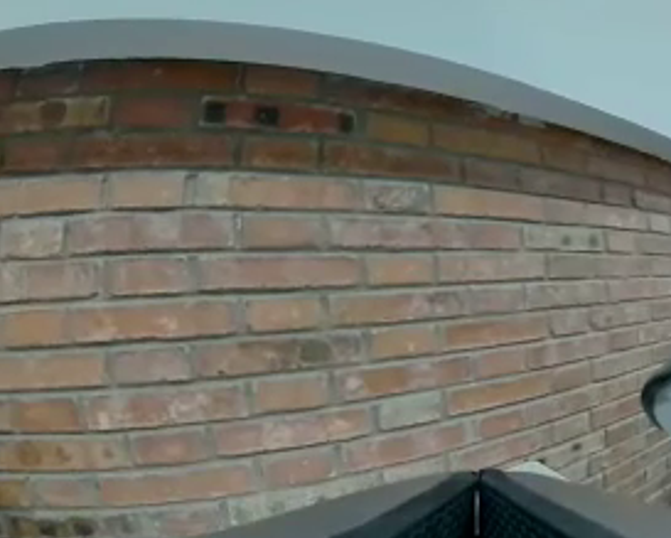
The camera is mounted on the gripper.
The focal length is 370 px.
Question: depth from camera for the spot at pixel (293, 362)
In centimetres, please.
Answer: 56 centimetres.

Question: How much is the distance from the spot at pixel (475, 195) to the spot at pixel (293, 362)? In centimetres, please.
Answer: roughly 41 centimetres

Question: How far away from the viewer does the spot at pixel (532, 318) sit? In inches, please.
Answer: Estimated at 25 inches.

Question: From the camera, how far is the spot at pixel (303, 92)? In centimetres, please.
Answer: About 58 centimetres from the camera.

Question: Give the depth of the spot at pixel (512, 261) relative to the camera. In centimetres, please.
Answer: That's 63 centimetres.

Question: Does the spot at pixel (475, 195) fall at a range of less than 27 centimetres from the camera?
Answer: nope

